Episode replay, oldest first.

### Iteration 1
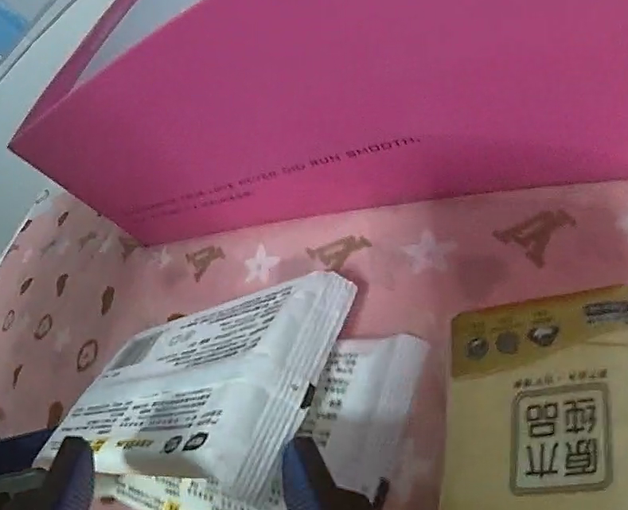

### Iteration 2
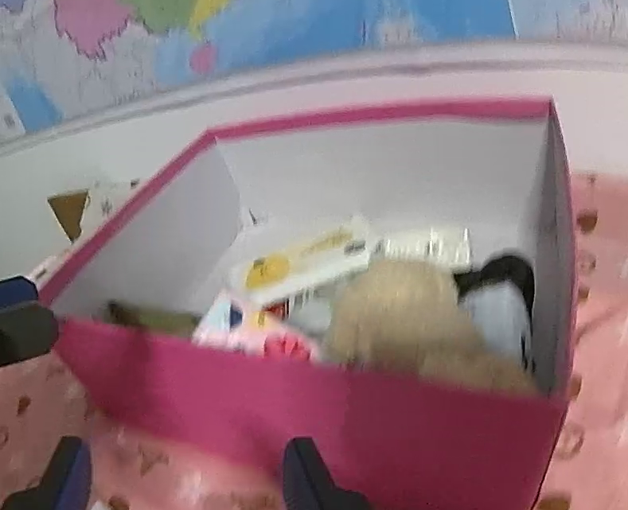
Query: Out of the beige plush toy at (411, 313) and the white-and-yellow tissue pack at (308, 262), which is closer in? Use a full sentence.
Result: Looking at the beige plush toy at (411, 313) and the white-and-yellow tissue pack at (308, 262), the camera sits closer to the beige plush toy.
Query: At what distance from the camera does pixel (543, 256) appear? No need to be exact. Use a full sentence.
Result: Relative to the camera, pixel (543, 256) sits at a depth of 331 mm.
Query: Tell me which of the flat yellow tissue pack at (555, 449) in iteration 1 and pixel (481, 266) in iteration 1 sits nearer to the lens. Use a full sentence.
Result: Out of the flat yellow tissue pack at (555, 449) in iteration 1 and pixel (481, 266) in iteration 1, closest to the camera is the flat yellow tissue pack at (555, 449) in iteration 1.
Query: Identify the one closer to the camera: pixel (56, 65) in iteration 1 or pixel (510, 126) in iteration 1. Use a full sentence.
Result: Looking at pixel (56, 65) in iteration 1 and pixel (510, 126) in iteration 1, the camera sits closer to pixel (510, 126) in iteration 1.
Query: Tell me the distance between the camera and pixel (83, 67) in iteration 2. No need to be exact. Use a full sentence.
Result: In camera coordinates, pixel (83, 67) in iteration 2 has a depth of 480 mm.
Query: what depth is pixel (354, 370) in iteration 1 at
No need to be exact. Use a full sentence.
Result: Measured from the camera, pixel (354, 370) in iteration 1 is 146 mm away.
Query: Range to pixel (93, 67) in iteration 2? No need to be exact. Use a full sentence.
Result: The depth at pixel (93, 67) in iteration 2 is 474 mm.
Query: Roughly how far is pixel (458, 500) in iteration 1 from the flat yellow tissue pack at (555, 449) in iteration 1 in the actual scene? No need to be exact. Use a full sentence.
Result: A string stretched from pixel (458, 500) in iteration 1 to the flat yellow tissue pack at (555, 449) in iteration 1 would measure 29 mm.
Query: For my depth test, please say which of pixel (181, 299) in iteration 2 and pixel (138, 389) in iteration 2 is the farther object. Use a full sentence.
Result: Checking pixel (181, 299) in iteration 2 against pixel (138, 389) in iteration 2, the farther from the camera turns out to be pixel (181, 299) in iteration 2.
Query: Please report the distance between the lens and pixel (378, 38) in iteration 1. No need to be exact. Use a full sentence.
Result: Relative to the camera, pixel (378, 38) in iteration 1 sits at a depth of 129 mm.
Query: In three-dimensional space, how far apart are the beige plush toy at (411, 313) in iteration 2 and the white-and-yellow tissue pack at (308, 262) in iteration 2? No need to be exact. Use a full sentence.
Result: The segment joining the beige plush toy at (411, 313) in iteration 2 and the white-and-yellow tissue pack at (308, 262) in iteration 2 has a length of 156 mm.
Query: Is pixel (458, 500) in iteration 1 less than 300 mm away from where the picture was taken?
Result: yes
